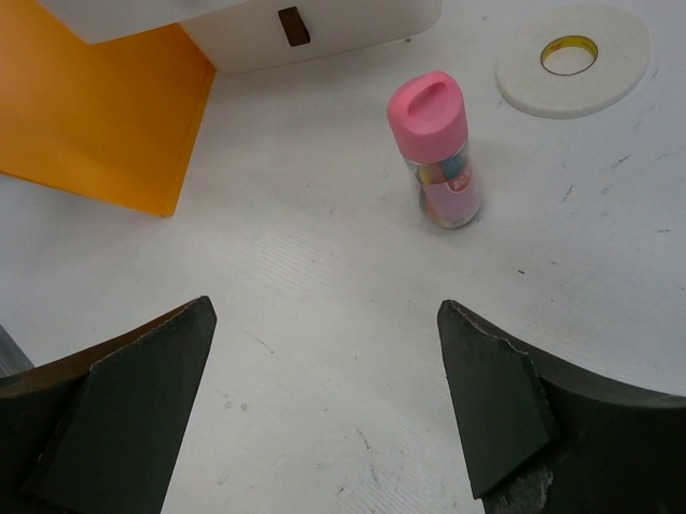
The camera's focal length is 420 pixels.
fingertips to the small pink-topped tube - 12.9 cm.
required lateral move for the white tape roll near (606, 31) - Right.
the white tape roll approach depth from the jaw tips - 27.3 cm.
